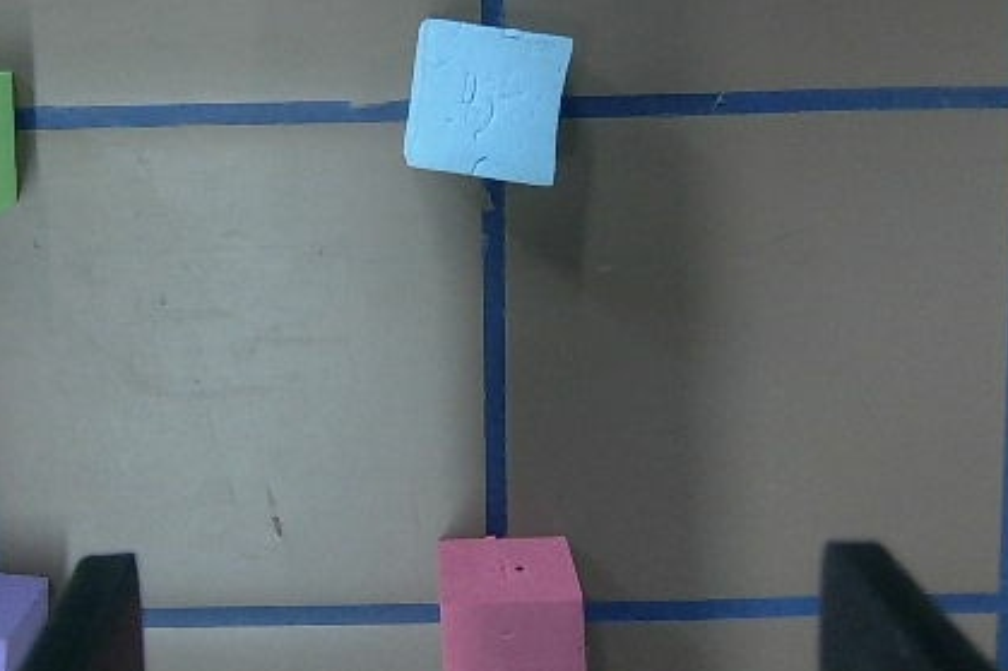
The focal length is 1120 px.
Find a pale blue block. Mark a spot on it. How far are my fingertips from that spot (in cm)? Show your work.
Where the fingertips would meet: at (473, 572), depth ≈ 16.0 cm
Pale blue block: at (484, 109), depth ≈ 44.0 cm
Forward = object depth - fingertip depth = 44.0 - 16.0 = 28.0 cm
Right of the fingertips ≈ 2.6 cm
Down from the fingertips ≈ -8.3 cm
Distance = sqrt(forward^2 + right^2 + down^2) = sqrt(28.0^2 + 2.6^2 + (-8.3)^2) = 29.3 cm
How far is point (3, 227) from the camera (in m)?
0.508
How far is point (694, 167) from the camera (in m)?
0.501
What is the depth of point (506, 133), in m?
0.441
